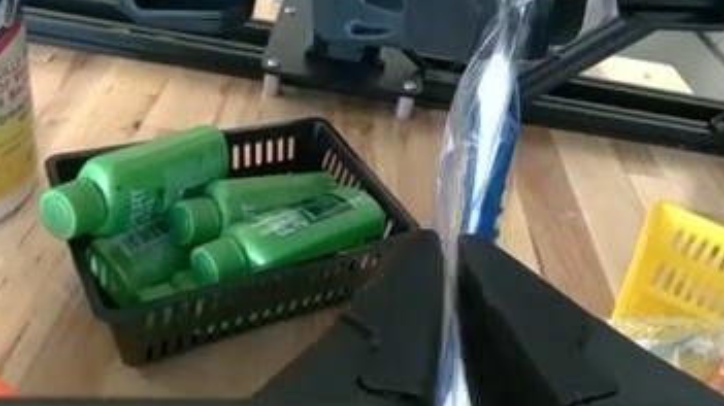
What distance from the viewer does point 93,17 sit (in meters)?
0.535

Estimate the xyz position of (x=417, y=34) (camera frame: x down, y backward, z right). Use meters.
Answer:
(-0.037, -0.142, 0.012)

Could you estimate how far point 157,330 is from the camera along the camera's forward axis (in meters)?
0.293

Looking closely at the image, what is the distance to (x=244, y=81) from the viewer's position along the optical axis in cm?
52.7

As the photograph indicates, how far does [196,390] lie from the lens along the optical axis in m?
0.306

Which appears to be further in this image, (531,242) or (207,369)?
(531,242)

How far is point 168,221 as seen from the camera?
0.324m

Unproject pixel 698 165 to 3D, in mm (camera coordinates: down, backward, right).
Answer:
(-31, -544, 281)

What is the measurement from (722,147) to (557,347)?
574 millimetres

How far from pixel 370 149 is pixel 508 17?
35.9cm

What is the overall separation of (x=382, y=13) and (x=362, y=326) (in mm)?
114

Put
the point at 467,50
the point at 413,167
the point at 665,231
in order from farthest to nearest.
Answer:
the point at 413,167 > the point at 665,231 > the point at 467,50

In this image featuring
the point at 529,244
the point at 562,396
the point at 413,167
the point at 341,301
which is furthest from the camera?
the point at 413,167

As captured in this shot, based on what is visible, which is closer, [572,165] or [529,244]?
[529,244]

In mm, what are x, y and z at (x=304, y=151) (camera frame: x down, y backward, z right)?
(-31, -401, -34)

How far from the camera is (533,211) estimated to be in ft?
1.497

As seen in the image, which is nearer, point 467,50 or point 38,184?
point 467,50

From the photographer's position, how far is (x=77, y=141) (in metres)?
0.434

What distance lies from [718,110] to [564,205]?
0.725 ft

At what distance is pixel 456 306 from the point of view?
97 millimetres

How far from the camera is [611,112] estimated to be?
21.97 inches

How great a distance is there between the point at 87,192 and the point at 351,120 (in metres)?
0.254

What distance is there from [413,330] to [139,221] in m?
0.261
